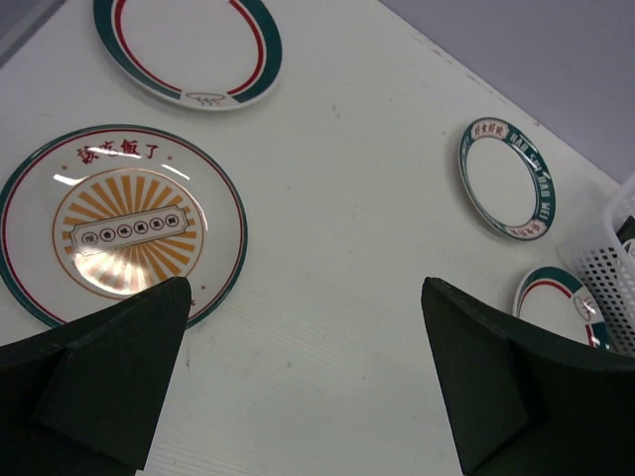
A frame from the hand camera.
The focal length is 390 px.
Tell me the distance between the camera and pixel x=467, y=435. (in inches) Just the number.
=> 4
Looking at this photo, what's the depth of pixel x=424, y=55 (inches)? Just the number.
=> 23
Give me the range from the camera to pixel x=69, y=230. (in inches) Just the number.
=> 13
